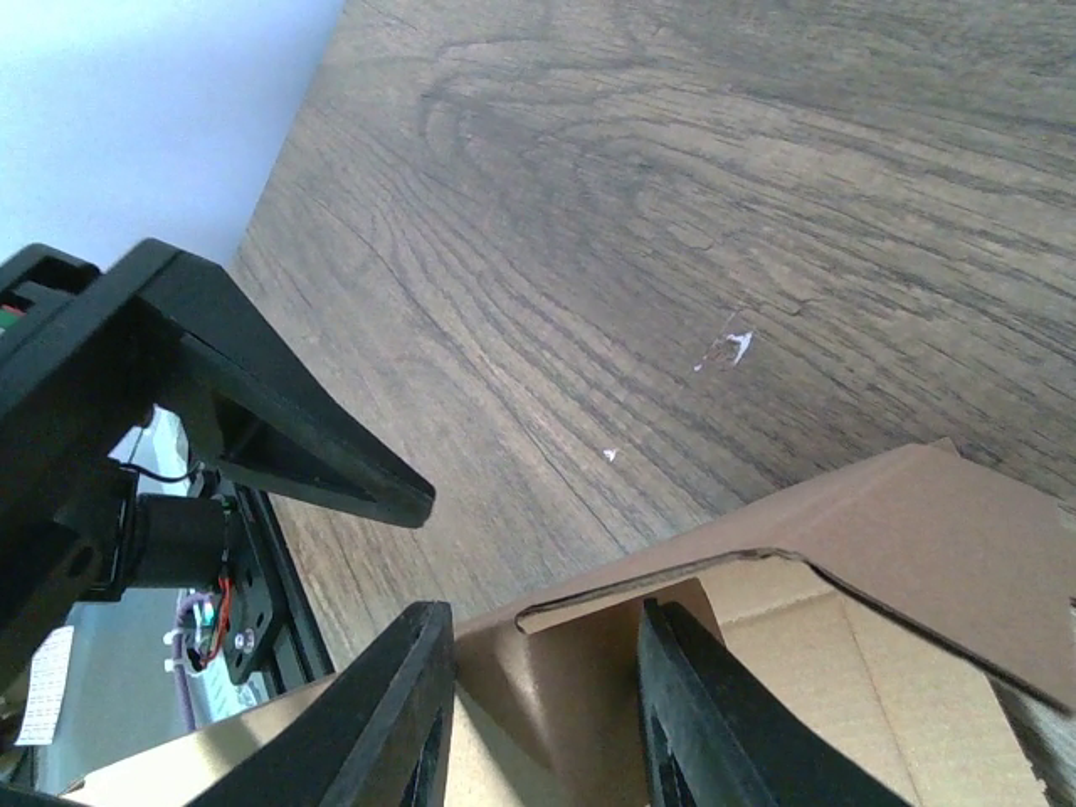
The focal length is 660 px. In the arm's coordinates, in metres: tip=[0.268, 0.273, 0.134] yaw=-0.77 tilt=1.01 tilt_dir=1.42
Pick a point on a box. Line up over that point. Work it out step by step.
Box: at (865, 643)
Going straight down, the gripper lands at: (545, 640)
Gap right in the image ≈ 0.004 m
Gap up in the image ≈ -0.003 m
Image right, in the arm's axes = (cos(yaw), sin(yaw)) = (cos(-0.77), sin(-0.77)) = (0.718, -0.696)
Image up, in the arm's axes = (-sin(yaw), cos(yaw)) = (0.696, 0.718)
Move = gap right · image right + gap up · image up = 0.004 · (0.718, -0.696) + (-0.003) · (0.696, 0.718) = (0.001, -0.005) m
Target = tip + move = (0.268, 0.273) + (0.001, -0.005) = (0.269, 0.268) m
Length of the move = √(0.001² + (-0.005)²) = 0.005 m
Lined up already (within 0.02 m)? 0.005 < 0.02, so yes
